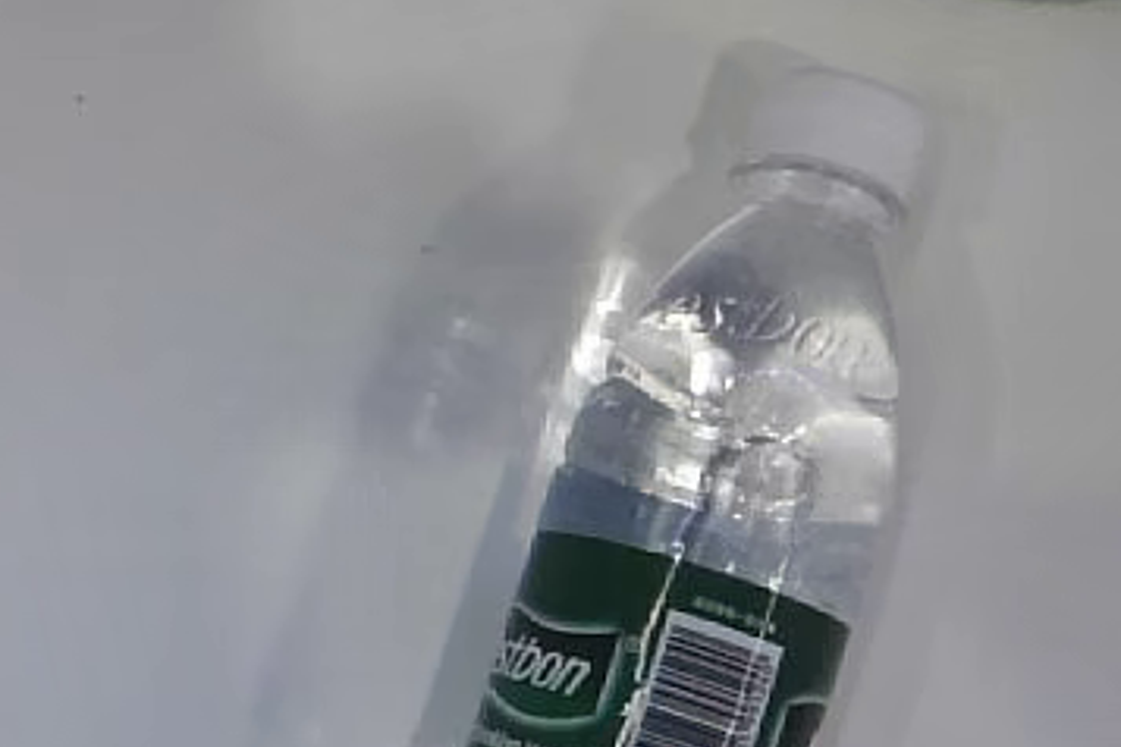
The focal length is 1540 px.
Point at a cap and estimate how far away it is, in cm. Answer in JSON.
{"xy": [865, 127], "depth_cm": 27.7}
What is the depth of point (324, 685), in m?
0.31
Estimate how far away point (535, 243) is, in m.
0.32
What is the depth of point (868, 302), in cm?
27.7
